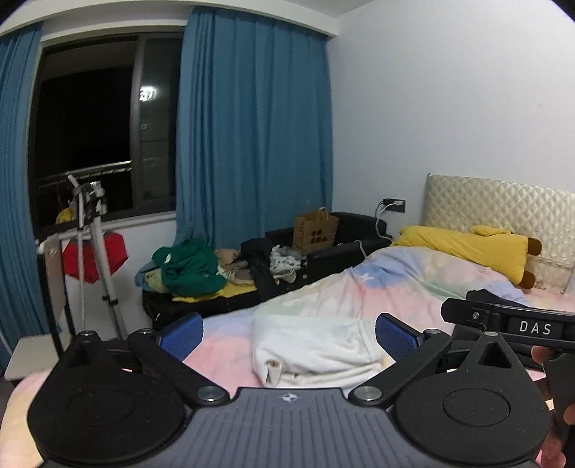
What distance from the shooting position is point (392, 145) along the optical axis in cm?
184.7

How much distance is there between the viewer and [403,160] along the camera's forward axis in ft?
5.90

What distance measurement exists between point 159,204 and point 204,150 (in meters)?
0.55

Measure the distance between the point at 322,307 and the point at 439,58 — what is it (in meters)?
1.82

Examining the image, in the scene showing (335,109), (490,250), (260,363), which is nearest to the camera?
(260,363)

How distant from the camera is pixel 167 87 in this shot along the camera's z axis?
171.3 cm

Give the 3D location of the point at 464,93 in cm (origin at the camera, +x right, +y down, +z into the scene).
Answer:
(111.0, -100.7, 126.0)

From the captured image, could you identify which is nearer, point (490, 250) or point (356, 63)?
point (490, 250)

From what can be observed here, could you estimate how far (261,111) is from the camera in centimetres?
195.0

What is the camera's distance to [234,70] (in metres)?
1.75

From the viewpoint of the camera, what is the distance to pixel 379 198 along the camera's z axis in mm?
2066

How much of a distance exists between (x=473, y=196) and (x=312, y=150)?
1476 mm

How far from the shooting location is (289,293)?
1063 mm

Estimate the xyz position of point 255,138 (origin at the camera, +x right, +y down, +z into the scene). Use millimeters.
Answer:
(-292, -878, 2000)

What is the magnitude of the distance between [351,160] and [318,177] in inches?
13.98

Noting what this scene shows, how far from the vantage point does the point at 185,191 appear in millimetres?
1767

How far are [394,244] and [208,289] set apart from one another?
1.16m

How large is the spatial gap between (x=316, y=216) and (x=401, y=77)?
1.34 metres

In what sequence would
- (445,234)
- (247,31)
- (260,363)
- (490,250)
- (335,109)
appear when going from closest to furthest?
(260,363)
(490,250)
(445,234)
(247,31)
(335,109)

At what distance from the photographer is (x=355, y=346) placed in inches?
24.41

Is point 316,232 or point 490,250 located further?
point 316,232

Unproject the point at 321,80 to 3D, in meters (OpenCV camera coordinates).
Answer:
(0.276, -1.610, 2.196)

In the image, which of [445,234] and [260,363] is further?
[445,234]
